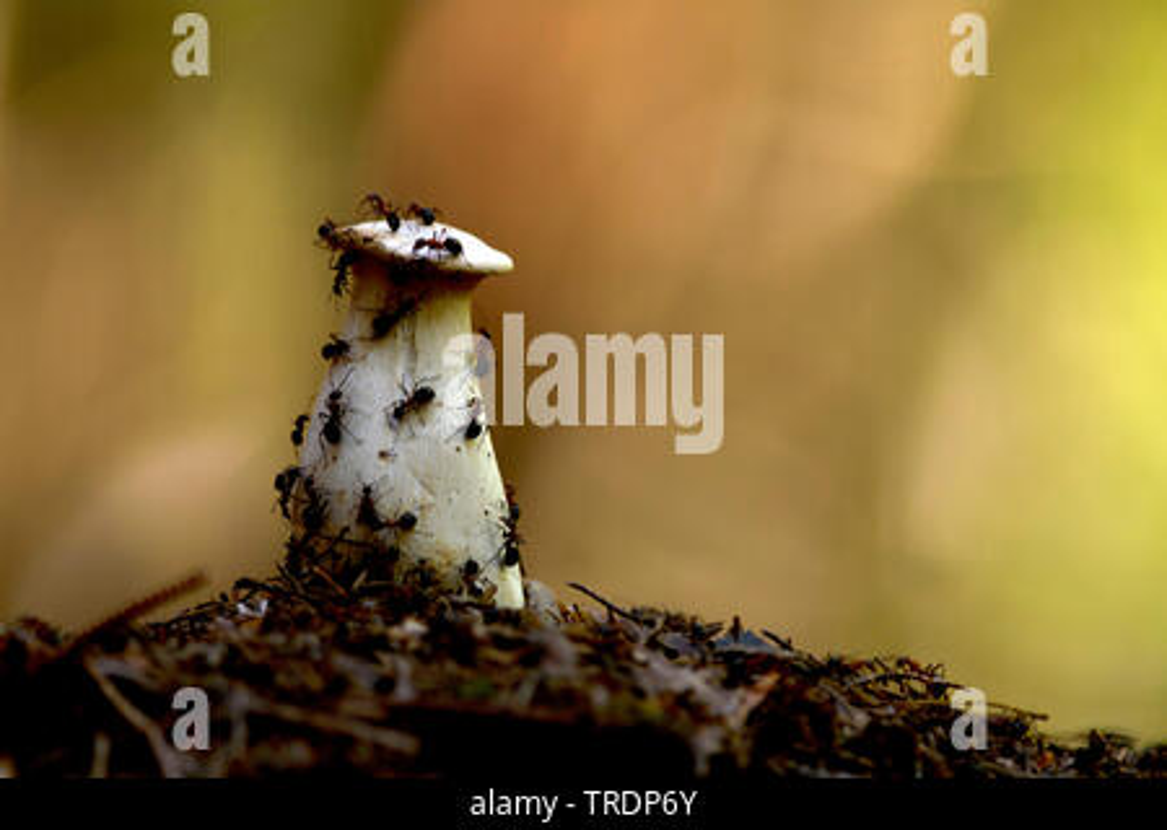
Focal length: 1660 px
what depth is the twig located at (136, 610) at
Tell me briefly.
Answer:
Roughly 7.5 in.
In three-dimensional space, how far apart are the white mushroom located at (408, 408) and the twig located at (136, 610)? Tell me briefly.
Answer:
About 2.4 in, straight-line.
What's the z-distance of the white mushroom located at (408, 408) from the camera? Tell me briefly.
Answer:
Somewhere near 9.5 in.
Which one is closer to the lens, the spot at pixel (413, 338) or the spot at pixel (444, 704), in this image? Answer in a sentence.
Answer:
The spot at pixel (444, 704) is in front.
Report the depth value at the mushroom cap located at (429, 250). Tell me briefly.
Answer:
Maybe 9.3 in.
